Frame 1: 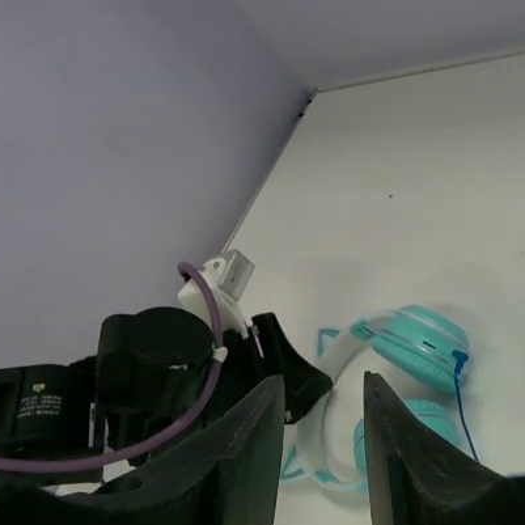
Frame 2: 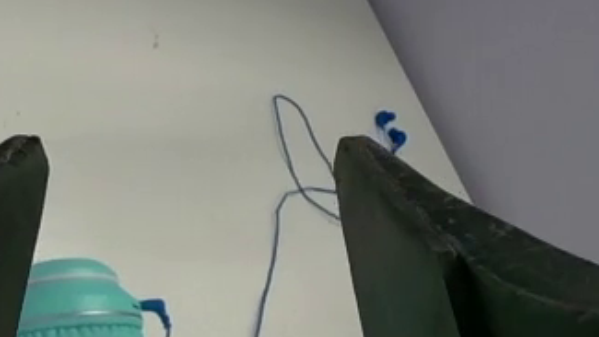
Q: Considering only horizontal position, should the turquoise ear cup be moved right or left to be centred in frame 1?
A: left
